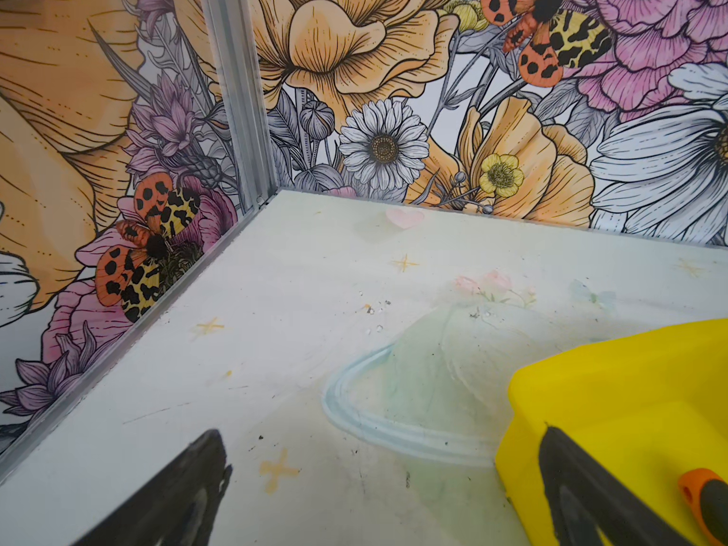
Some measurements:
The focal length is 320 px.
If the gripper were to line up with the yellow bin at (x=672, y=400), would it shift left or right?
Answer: Right, no doubt.
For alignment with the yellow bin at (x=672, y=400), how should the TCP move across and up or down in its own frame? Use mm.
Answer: You'd move 210 millimeters right and 96 millimeters down.
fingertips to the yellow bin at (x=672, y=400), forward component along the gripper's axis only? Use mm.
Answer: Close to 102 millimeters.
